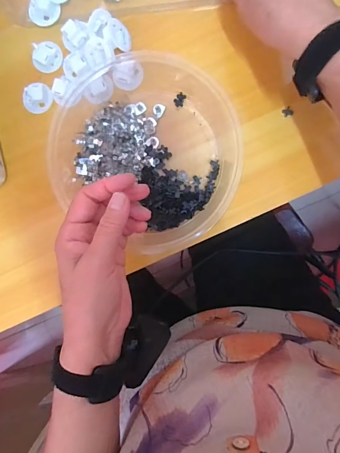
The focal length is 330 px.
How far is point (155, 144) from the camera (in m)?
0.31
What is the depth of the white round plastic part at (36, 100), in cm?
35.3
